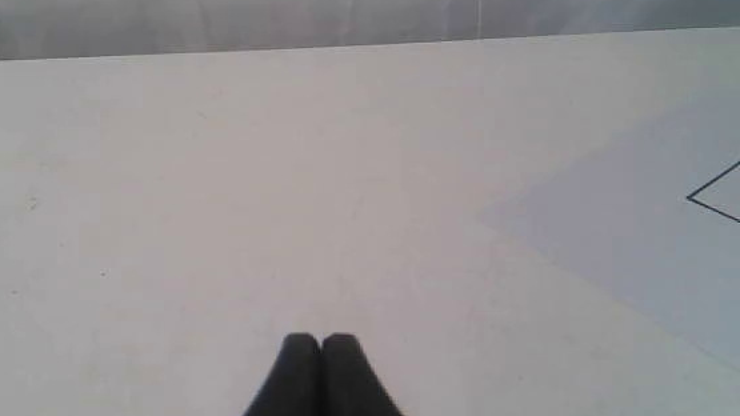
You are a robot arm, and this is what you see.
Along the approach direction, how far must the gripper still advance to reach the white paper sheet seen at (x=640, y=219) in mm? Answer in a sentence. The remaining forward travel before the fingers are even with the white paper sheet seen at (x=640, y=219) is 291 millimeters.
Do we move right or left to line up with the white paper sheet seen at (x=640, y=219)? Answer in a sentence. With the gripper as reference, the white paper sheet seen at (x=640, y=219) sits to the right.
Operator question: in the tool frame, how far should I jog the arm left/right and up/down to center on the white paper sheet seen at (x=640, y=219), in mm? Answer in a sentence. To center the white paper sheet seen at (x=640, y=219) on the tool axis, the gripper moves 208 millimeters to the right and 84 millimeters down.
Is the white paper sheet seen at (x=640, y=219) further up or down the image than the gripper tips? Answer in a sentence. In the image, the white paper sheet seen at (x=640, y=219) appears further up.
